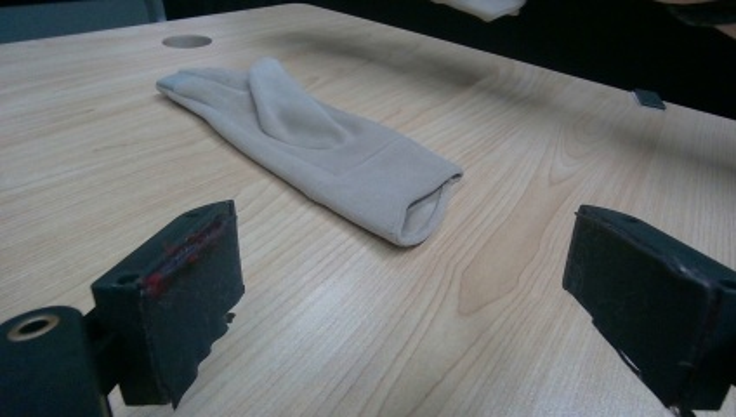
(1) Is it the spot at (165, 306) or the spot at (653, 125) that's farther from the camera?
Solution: the spot at (653, 125)
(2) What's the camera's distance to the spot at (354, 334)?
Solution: approximately 0.143 m
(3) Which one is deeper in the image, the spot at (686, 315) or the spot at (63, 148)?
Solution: the spot at (63, 148)
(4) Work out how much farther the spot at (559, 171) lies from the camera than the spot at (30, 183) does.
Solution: approximately 0.055 m
